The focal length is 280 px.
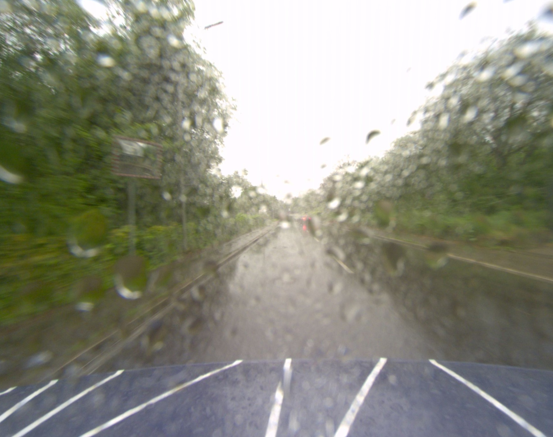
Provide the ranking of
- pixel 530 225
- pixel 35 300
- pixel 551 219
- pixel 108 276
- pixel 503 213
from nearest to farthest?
pixel 35 300 < pixel 108 276 < pixel 551 219 < pixel 530 225 < pixel 503 213

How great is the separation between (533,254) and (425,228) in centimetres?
600

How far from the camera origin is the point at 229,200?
24.9 metres

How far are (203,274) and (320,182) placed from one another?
6043 cm

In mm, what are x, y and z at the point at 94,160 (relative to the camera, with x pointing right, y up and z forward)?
(-5437, 1729, 8686)

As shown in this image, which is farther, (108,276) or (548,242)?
(548,242)

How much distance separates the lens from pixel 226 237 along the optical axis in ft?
56.4

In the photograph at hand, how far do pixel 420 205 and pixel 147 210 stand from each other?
20307 mm

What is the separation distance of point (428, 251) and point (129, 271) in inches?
403

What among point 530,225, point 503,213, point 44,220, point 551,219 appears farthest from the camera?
point 503,213

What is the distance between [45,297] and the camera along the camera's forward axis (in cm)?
466

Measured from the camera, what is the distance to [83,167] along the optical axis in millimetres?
9163

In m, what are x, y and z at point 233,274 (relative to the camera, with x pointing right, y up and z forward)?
(-1.24, -1.63, 8.22)

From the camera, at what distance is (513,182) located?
12.1m

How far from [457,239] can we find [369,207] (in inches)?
1044

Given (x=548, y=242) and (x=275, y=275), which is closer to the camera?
(x=275, y=275)

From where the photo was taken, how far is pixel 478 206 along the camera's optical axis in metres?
12.9

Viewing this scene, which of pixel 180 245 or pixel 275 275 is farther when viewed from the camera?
pixel 180 245

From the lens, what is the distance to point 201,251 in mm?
12001

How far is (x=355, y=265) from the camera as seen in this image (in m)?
9.04

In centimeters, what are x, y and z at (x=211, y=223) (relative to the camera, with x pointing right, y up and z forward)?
(-327, -28, 1458)

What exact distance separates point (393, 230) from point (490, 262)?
11256mm

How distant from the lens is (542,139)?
490 inches
